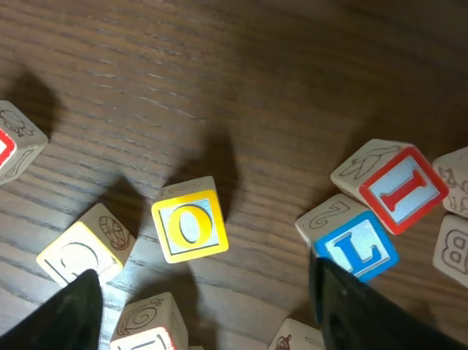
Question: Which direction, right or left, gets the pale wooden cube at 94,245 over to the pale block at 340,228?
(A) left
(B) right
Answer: (B)

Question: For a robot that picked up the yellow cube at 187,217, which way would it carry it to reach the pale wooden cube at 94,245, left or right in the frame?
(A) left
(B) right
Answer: (A)

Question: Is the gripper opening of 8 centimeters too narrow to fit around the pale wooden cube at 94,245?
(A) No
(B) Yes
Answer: (A)

